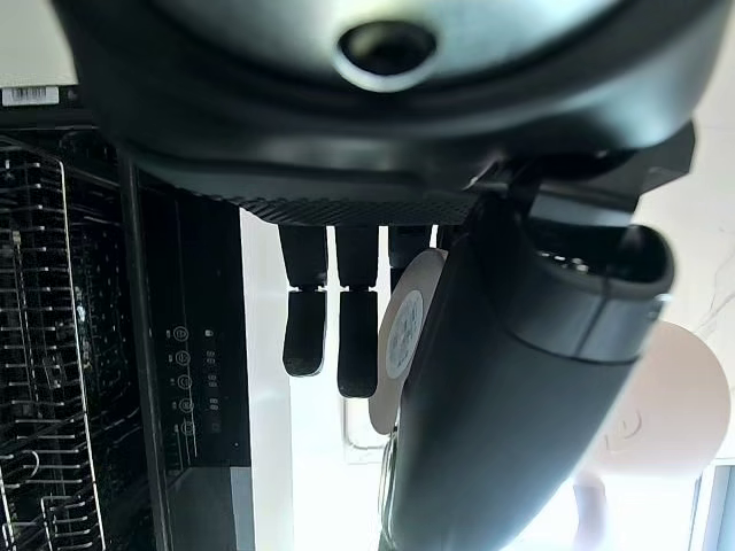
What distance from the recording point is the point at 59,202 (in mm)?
349

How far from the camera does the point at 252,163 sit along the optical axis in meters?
0.05

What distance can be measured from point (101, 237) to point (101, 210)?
0.091 ft

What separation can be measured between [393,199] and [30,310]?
0.48 m

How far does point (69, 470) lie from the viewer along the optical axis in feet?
1.25

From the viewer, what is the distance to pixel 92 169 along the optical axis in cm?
34.8

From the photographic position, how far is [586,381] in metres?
0.06

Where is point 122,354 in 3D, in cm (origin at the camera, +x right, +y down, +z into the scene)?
(-29.1, 7.2, 38.7)

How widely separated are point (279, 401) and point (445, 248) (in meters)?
0.28

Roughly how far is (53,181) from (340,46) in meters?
0.45

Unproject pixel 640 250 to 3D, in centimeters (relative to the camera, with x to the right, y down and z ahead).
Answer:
(4.2, -0.6, 5.7)

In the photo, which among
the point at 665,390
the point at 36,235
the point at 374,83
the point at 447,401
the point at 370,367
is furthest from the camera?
the point at 36,235

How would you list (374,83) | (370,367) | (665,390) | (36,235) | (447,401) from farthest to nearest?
(36,235) > (370,367) > (665,390) > (447,401) > (374,83)

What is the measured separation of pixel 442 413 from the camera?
0.07 metres

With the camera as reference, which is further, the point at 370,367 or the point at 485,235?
the point at 370,367

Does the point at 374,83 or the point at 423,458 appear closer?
the point at 374,83

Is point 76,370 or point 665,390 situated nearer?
point 665,390

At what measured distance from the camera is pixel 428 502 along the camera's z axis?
8.4 cm

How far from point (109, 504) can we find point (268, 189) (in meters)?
0.51

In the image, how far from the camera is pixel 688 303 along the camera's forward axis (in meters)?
0.82

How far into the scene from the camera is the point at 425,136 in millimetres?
51

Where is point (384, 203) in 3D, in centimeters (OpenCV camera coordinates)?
(0.0, -2.2, 8.8)

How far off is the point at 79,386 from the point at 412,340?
0.43 meters
